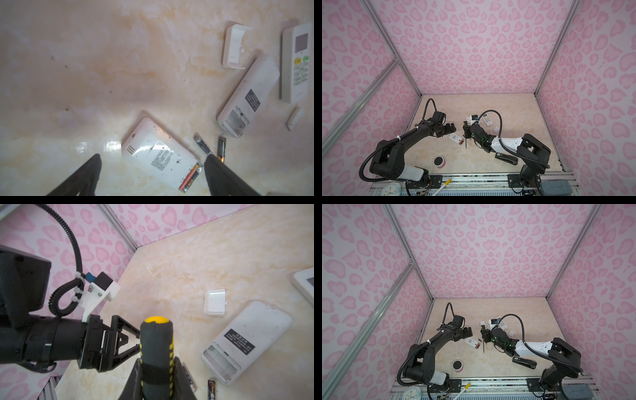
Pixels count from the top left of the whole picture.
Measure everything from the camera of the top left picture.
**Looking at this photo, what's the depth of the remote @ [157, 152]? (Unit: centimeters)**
approximately 14.2 centimeters

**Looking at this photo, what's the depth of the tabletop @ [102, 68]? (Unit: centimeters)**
approximately 11.9 centimeters

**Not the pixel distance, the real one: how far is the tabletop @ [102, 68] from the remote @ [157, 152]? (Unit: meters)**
approximately 0.118 meters

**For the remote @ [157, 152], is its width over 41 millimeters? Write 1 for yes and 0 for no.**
1

